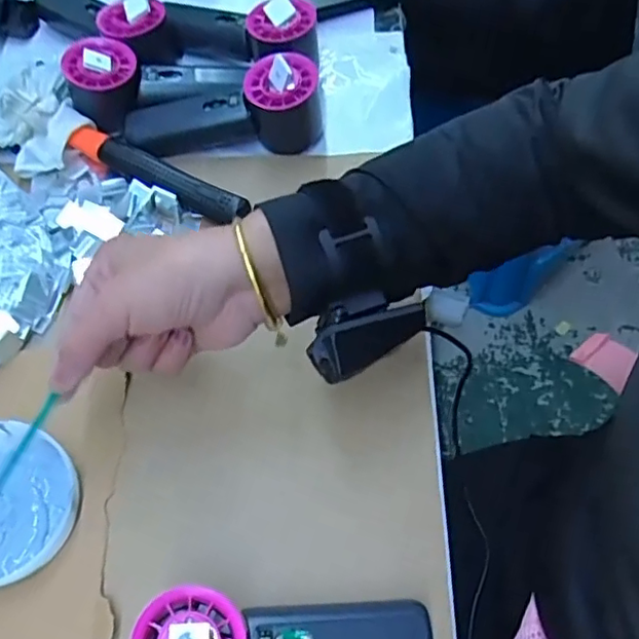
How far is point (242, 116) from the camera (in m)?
0.460
